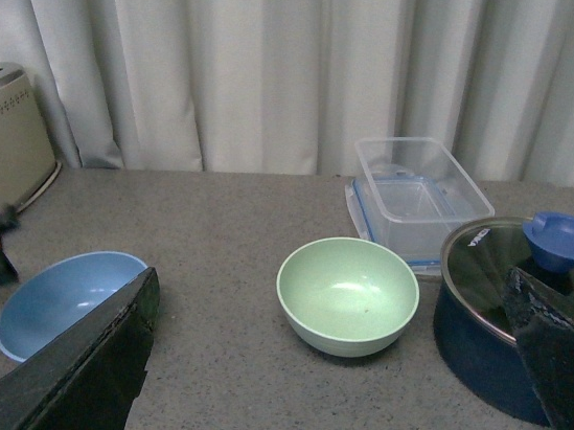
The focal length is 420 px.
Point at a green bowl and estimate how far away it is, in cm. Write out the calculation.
Location: (347, 293)
Edges: (289, 256), (401, 331)
Span in the image = sqrt((401 - 289)**2 + (331 - 256)**2) = 135 px
Real span ~ 12.9 cm
Depth = focal length * real span / span in the image = 420 * 12.9 / 135 = 40.1 cm
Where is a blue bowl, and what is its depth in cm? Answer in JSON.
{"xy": [73, 286], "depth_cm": 42.7}
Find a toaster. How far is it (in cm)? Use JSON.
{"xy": [6, 163], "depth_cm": 56.2}
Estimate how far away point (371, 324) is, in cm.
41.2
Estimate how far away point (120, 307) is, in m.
0.08
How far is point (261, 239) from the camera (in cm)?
54.1
